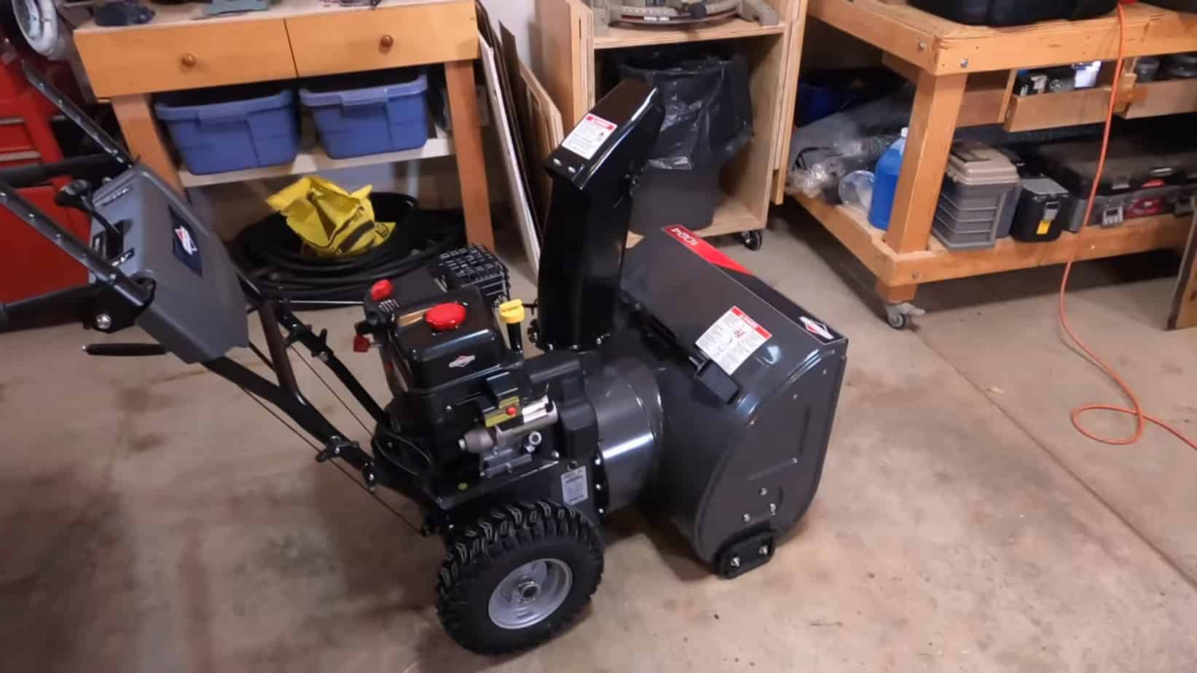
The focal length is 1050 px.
Question: Is the separation between the plastic jug at column 886, row 182 and the camera under 5 m? (yes/no)
Answer: Yes

Question: camera to the black plastic bag at column 696, row 104 distance pls
Answer in meters.
Answer: Roughly 3.23 m.

Question: So which is further, the spot at column 731, row 229 or the blue bin lid at column 221, row 103?
Answer: The spot at column 731, row 229 sits farther back.

Question: Give the 3D distance separating the black plastic bag at column 696, row 104 and the blue plastic storage bin at column 231, row 127. Answer in meters.
Answer: ~1.38 m

Question: what is distance between the coiled black hose at column 352, row 272 and the blue bin lid at column 221, row 103
Answer in meters.
Answer: Just about 0.62 m.

Question: Tell me the distance between the camera and the blue plastic storage bin at column 231, row 127. Answer in meters.
Answer: 3.07 m or so.

